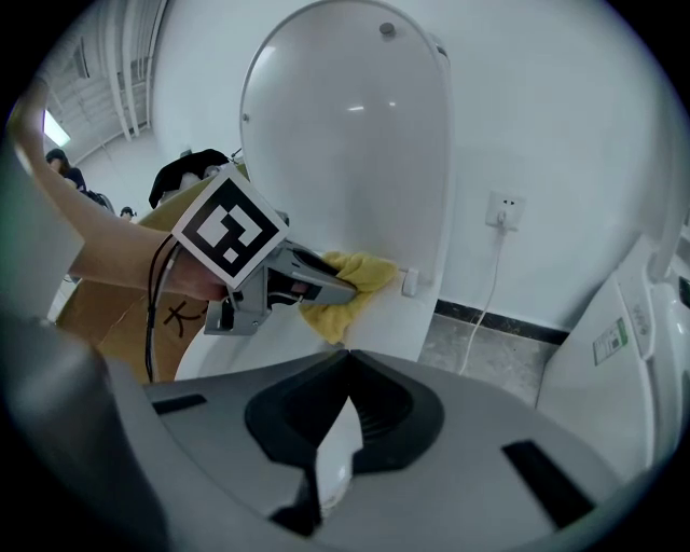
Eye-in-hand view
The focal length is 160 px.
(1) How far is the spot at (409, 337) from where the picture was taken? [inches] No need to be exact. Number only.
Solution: 7
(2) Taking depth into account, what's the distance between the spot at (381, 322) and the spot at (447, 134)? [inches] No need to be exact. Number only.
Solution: 8
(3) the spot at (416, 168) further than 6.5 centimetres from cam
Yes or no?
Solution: yes
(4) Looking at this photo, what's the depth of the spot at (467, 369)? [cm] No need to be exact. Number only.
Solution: 43
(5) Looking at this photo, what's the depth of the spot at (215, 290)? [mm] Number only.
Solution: 132
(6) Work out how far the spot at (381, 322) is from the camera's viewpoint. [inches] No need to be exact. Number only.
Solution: 8
